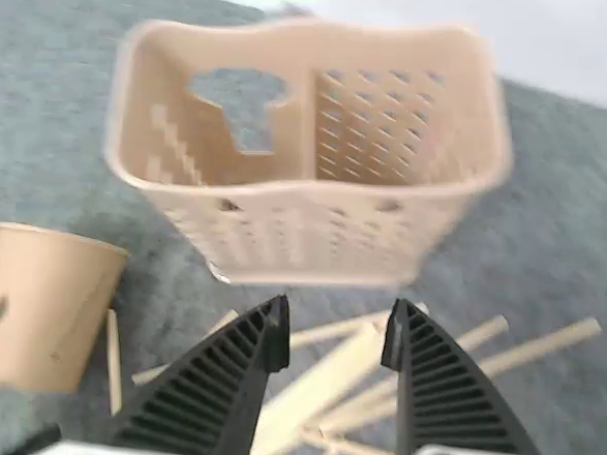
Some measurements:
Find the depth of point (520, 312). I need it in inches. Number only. 12.1
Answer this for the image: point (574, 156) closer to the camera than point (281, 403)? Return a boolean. false
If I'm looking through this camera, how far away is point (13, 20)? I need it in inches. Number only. 15.8
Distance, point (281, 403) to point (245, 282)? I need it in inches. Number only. 3.2
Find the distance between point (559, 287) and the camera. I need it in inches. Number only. 12.3
